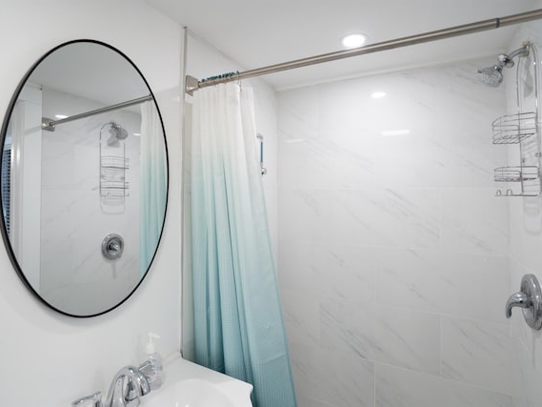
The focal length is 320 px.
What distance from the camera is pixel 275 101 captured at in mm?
2291

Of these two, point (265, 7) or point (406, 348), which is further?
point (406, 348)

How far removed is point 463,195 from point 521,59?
693mm

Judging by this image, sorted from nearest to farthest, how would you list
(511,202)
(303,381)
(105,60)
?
(105,60)
(511,202)
(303,381)

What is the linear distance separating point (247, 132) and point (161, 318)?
2.94 ft

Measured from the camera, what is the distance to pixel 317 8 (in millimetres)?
1347

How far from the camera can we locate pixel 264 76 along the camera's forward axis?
207 centimetres

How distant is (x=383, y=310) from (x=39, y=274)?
1.76 meters

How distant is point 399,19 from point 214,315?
1.57m

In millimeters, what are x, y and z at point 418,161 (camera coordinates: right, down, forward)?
(865, -246, 1861)

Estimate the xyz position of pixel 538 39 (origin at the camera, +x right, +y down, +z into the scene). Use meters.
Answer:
(1.04, -0.64, 1.23)

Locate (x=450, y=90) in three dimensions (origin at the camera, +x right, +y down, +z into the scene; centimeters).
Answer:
(101, -64, 180)

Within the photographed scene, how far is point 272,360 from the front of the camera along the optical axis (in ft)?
4.54

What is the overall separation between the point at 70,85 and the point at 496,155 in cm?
199

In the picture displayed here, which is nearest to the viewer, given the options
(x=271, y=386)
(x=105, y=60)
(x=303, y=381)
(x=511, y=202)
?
(x=105, y=60)

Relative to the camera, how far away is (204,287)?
145cm

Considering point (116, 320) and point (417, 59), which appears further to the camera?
point (417, 59)

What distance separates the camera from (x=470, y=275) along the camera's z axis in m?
1.75

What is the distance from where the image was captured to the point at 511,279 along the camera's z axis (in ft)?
5.38

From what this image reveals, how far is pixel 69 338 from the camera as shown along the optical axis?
3.34 ft

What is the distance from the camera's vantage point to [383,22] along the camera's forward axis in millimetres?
1459

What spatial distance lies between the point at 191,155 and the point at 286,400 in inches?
46.3

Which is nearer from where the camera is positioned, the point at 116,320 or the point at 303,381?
the point at 116,320
